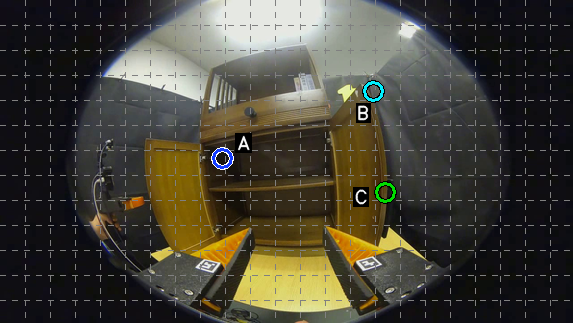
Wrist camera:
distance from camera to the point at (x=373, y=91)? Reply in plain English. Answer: The estimated depth of the point at (x=373, y=91) from the camera is 81.2 cm.
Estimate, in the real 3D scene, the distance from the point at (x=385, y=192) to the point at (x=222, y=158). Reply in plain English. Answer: Measured point to point, the point at (x=385, y=192) and the point at (x=222, y=158) are 62.2 cm apart.
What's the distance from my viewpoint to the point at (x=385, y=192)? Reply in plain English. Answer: The depth of the point at (x=385, y=192) is 15.7 cm.
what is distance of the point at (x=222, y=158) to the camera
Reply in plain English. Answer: The z-distance from the camera to the point at (x=222, y=158) is 60.5 cm.
